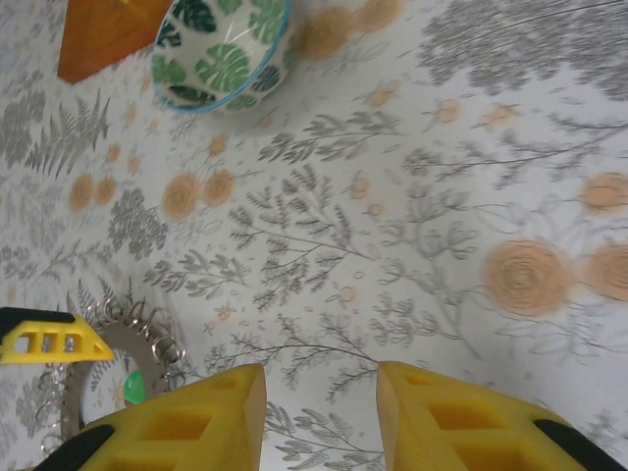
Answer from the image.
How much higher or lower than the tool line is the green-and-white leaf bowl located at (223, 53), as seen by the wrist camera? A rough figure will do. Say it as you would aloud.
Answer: Seven centimetres up.
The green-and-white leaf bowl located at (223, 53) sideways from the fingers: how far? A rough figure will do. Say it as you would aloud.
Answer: Eight centimetres to the left.
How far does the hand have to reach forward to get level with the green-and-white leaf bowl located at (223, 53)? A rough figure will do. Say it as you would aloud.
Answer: Twenty-eight centimetres.
